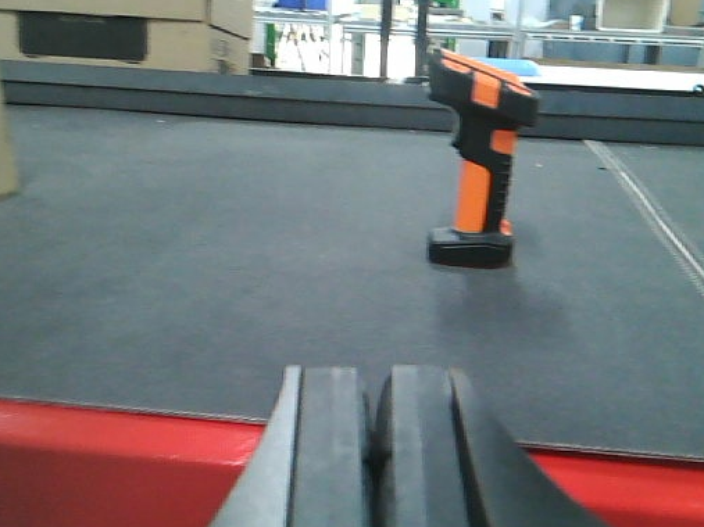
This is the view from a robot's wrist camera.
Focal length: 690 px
Under 20 cm from the camera, point (297, 443)?
(A) No (B) Yes
B
Compare the depth of point (482, 122) and point (283, 169). Which is farther?
(A) point (482, 122) (B) point (283, 169)
B
If you measured from the camera, would point (310, 187) or point (324, 97) be closer?
(A) point (324, 97) (B) point (310, 187)
B
Judging from the image, how far is point (343, 347) from point (283, 169)?
(A) 17.9 cm (B) 50.4 cm (C) 30.0 cm (D) 84.6 cm
B
Give me the depth of point (343, 347).
(A) 90.0 cm (B) 45.5 cm
B
What's the camera depth reading for point (599, 327)?
(A) 48.8 cm (B) 69.2 cm (C) 139.7 cm (D) 98.4 cm
A
Point (310, 187) is how far from point (482, 122)?
(A) 46.5 cm (B) 32.9 cm
B
